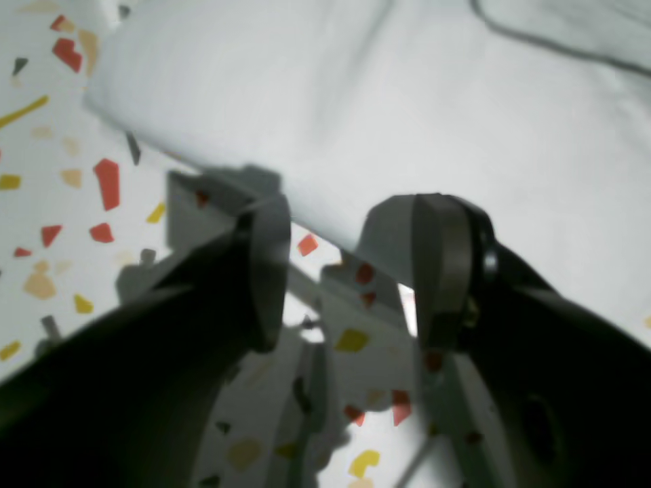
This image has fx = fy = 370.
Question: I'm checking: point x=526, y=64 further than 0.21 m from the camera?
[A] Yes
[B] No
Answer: [B] No

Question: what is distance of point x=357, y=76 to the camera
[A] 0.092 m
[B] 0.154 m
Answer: [B] 0.154 m

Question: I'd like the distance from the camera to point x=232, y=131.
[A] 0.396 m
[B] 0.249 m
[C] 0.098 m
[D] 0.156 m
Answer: [D] 0.156 m

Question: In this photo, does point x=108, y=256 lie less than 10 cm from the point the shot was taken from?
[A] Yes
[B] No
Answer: [B] No

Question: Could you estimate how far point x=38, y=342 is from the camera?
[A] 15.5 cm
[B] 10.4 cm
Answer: [A] 15.5 cm

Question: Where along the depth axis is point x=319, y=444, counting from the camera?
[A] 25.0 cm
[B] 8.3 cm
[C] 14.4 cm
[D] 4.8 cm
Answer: [C] 14.4 cm

